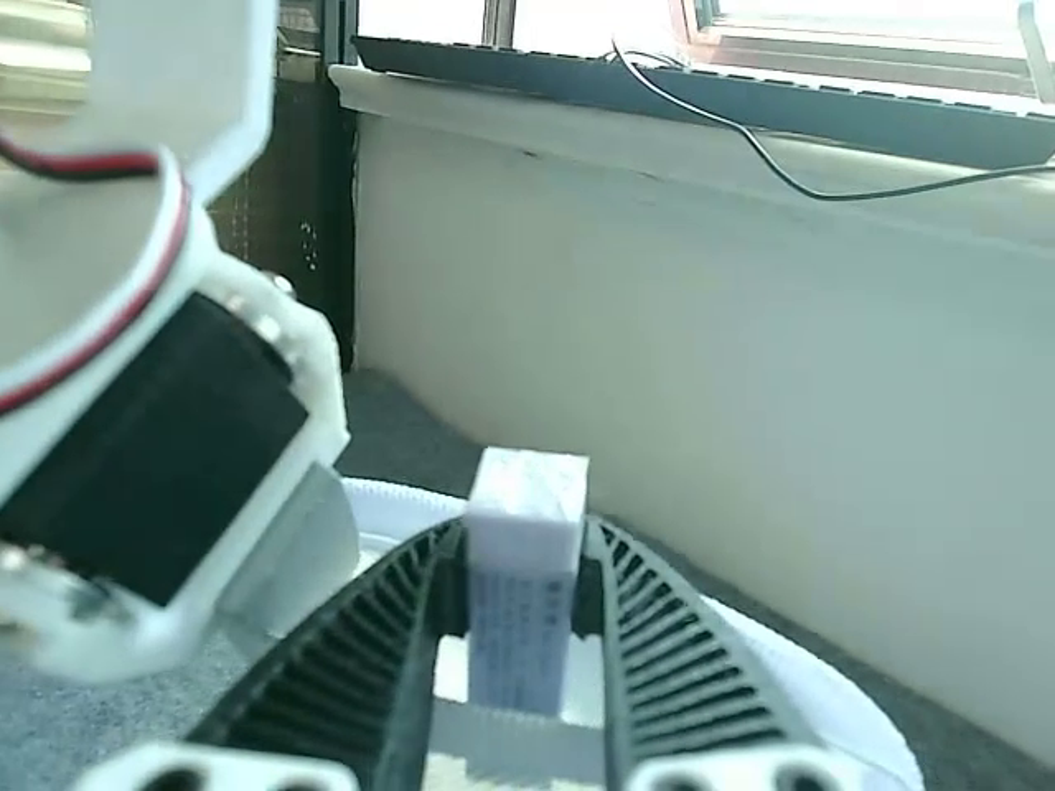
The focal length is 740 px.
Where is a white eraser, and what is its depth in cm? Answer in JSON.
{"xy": [525, 511], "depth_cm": 11.3}
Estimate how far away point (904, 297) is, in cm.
35.2
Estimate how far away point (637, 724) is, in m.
0.082
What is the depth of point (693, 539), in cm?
48.7
